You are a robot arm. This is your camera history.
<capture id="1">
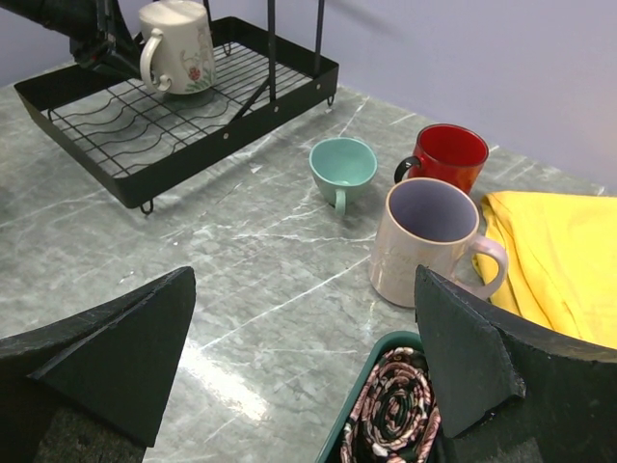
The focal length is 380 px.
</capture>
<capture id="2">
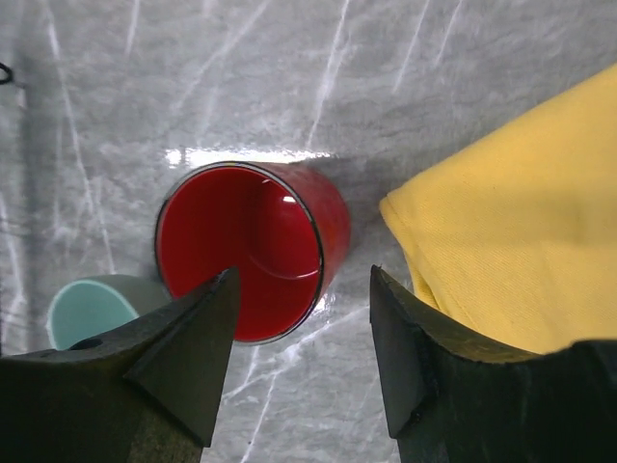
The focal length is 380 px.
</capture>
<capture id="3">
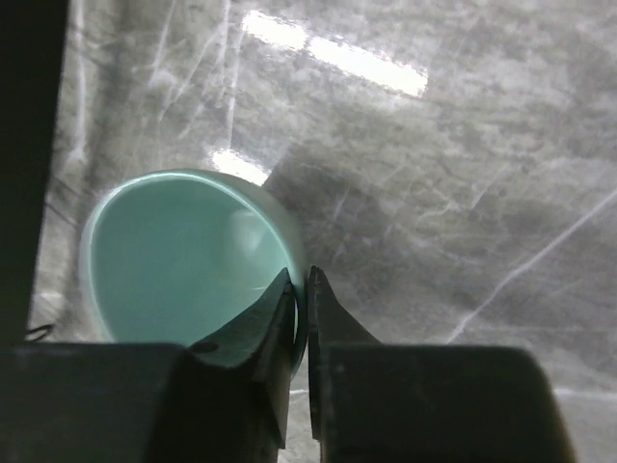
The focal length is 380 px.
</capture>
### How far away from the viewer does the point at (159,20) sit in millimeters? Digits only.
186

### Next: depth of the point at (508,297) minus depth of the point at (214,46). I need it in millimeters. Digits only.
-23

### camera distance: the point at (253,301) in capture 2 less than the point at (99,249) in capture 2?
Yes

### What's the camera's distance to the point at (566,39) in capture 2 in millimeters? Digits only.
197

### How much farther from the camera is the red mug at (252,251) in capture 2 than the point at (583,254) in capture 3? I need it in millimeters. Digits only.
118

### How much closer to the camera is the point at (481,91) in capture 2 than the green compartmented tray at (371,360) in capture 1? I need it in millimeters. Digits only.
78

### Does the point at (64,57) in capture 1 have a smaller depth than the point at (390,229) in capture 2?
No

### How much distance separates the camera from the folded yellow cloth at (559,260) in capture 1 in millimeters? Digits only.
425

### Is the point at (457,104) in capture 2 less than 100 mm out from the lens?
No

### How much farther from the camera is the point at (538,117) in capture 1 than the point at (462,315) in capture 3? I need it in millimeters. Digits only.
397

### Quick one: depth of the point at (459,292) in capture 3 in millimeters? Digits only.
162

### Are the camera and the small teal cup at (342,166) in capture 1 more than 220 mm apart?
Yes

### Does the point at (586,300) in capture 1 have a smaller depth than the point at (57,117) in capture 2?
No

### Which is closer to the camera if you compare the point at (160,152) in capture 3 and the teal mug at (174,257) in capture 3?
teal mug at (174,257) in capture 3

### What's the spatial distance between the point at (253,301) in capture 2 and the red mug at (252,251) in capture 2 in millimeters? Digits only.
47

